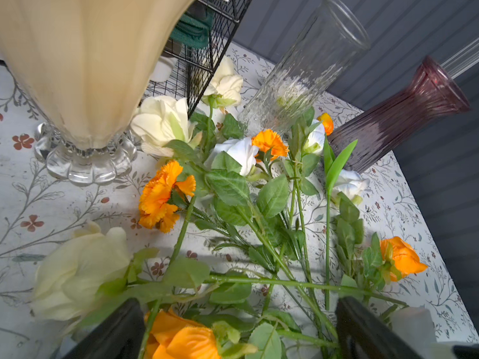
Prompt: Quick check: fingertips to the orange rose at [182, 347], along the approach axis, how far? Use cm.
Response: 2.7cm

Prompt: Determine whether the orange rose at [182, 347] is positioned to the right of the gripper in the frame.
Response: nope

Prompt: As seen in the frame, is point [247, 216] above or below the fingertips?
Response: above

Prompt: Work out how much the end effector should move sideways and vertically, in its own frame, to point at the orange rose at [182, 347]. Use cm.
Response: 3.9cm to the left / 7.8cm down

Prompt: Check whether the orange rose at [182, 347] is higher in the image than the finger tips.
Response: nope

